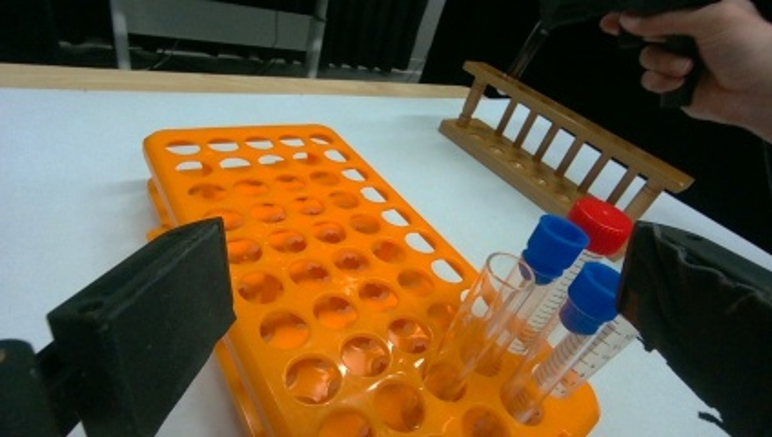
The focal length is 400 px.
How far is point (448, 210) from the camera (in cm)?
34.2
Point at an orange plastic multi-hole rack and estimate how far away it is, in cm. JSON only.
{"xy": [350, 277], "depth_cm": 17.9}
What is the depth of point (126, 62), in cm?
143.6
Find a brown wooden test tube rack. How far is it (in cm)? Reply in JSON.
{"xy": [543, 182], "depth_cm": 41.1}
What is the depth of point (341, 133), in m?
0.399
